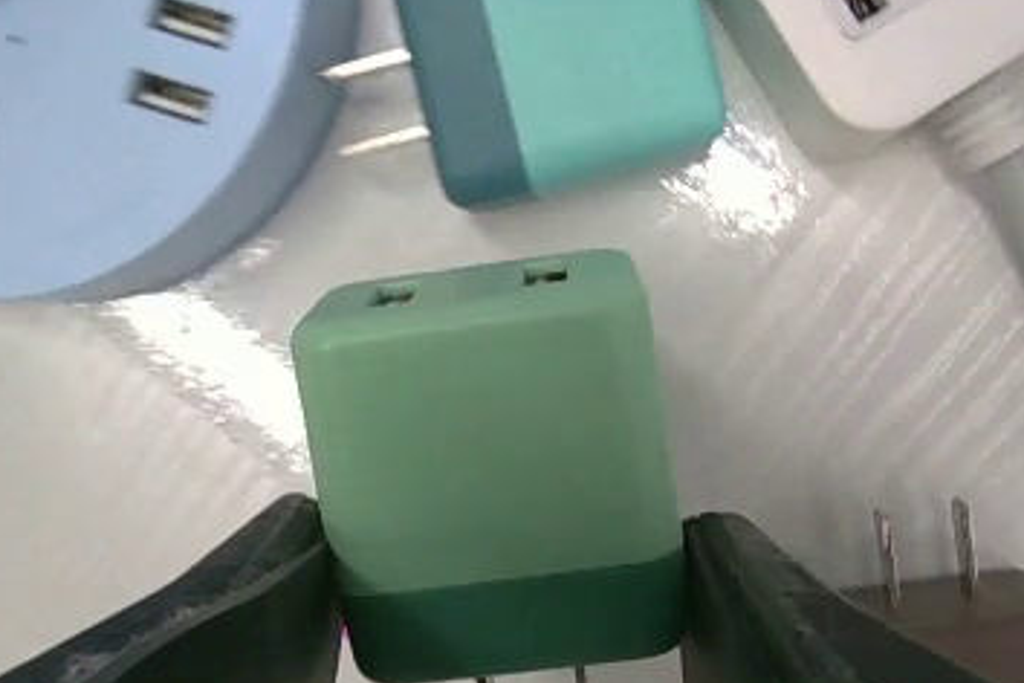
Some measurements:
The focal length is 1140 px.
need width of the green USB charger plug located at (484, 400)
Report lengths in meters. 0.038 meters, roughly.
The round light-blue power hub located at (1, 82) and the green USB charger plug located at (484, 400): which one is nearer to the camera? Pretty sure it's the green USB charger plug.
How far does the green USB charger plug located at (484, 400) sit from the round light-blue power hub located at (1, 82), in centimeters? The distance is about 10.5 centimeters.
